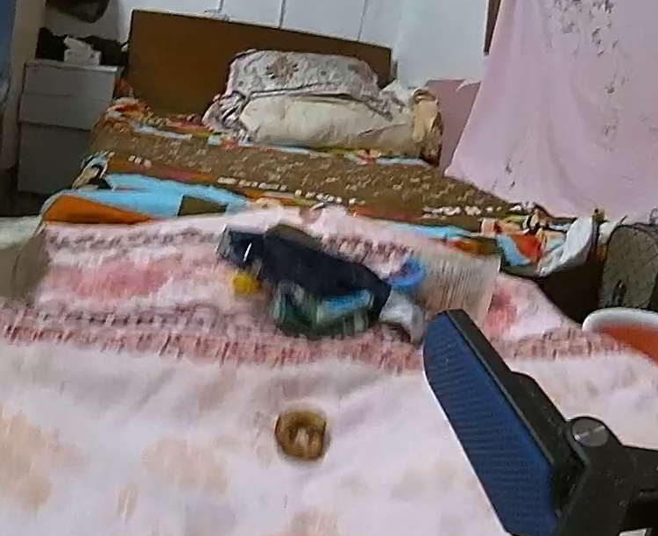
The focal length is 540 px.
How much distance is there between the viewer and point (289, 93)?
7.433ft

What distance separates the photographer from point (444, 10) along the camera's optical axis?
2.433m

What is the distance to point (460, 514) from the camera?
0.654 ft

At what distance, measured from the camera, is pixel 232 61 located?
2541 millimetres

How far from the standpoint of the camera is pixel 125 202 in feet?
2.491

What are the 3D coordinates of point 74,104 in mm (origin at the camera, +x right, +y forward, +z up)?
(-1082, 2053, 691)

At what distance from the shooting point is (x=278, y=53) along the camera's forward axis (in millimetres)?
2395

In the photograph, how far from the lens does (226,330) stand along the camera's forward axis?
31.4 centimetres

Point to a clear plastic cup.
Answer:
(456, 278)

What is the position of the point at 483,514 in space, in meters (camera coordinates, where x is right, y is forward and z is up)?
(0.068, 0.199, -0.101)

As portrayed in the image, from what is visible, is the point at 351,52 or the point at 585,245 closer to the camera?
the point at 585,245

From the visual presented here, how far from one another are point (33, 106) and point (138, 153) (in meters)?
0.990

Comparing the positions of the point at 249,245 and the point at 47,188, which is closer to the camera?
the point at 249,245

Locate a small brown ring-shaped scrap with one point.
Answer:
(300, 433)

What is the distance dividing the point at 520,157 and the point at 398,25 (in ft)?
4.634

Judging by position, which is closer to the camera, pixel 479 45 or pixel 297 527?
pixel 297 527

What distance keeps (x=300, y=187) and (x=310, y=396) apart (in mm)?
1204

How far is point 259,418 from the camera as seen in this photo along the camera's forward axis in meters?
0.251

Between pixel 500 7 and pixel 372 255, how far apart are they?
192.6 centimetres

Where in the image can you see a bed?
(285, 158)
